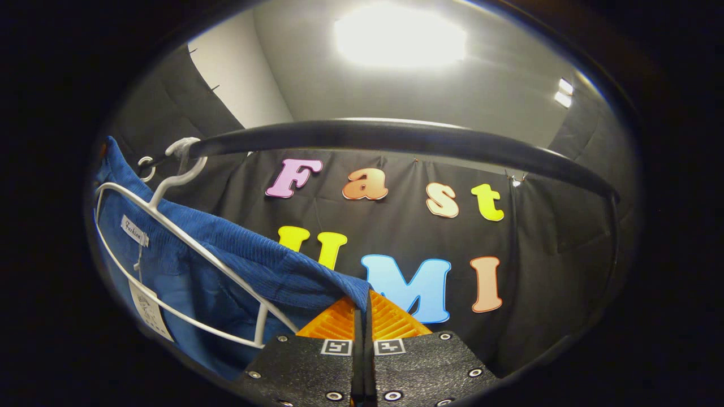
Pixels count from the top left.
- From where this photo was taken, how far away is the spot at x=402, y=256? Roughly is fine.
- 27 inches
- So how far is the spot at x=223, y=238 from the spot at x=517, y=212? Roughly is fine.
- 44 inches
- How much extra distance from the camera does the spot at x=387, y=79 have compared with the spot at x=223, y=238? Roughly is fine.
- 50 inches
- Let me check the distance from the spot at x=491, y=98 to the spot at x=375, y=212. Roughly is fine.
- 75 inches
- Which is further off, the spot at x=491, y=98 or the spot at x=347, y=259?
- The spot at x=491, y=98
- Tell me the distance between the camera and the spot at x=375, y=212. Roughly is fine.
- 32 inches
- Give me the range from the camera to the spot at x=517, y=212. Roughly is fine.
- 28 inches
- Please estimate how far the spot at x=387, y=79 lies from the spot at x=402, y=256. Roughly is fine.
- 73 inches
